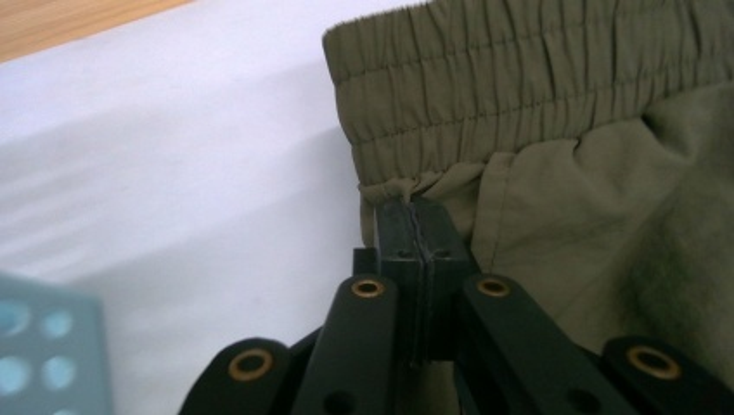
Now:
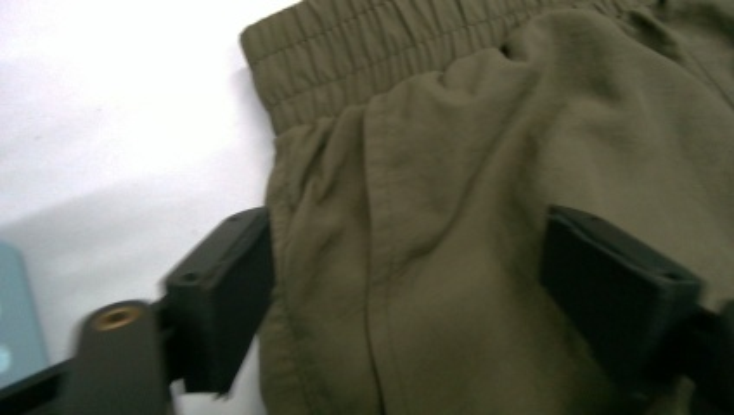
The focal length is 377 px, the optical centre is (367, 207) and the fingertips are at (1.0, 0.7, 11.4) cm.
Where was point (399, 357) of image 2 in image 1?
out of view
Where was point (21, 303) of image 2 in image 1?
[96, 358]
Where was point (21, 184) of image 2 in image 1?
[106, 235]
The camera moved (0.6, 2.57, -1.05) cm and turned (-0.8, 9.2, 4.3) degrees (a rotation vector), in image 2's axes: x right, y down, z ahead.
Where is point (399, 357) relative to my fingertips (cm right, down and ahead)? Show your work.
In image 1: out of view, so can't triangulate
Depth by eye ≈ 10.3 cm
Right of the camera = (x - centre x) * depth / focal length = (399 - 367) * 10.3 / 377 = 0.9 cm
Down from the camera = (y - centre y) * depth / focal length = (357 - 207) * 10.3 / 377 = 4.1 cm
From the fingertips = (right, down, depth) - fingertips = (0.9, 4.1, 10.3) - (1.0, 0.7, 11.4) = (-0.1, 3.4, -1.1) cm
Would closing now pinch that exact spot? no
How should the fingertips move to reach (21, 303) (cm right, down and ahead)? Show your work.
In image 1: (96, 358)
Lens distortion: small
Without the rotation = (96, 358) rotated by (0.8, -9.2, -4.3) degrees = (8, 398)
Disparity in y = 398 - 303 = 95 px
Pixels from centre = 398 - 207 = 191 px
Depth = (focal length * move down - pixels from centre * move ahead) / disparity = (377 * 2.57 - 191 * (-1.05)) / 95 = (968.89 - (-200.55)) / 95 = 1169.44 / 95 = 12.3 cm
Right of the camera = (x - centre x) * depth / focal length = (21 - 367) * 12.3 / 377 = -11.3 cm
Down from the camera = (y - centre y) * depth / focal length = (303 - 207) * 12.3 / 377 = 3.1 cm
From the fingertips = (right, down, depth) - fingertips = (-11.3, 3.1, 12.3) - (1.0, 0.7, 11.4) = (-12.3, 2.4, 0.9) cm
Would closing now pinch that exact spot? no
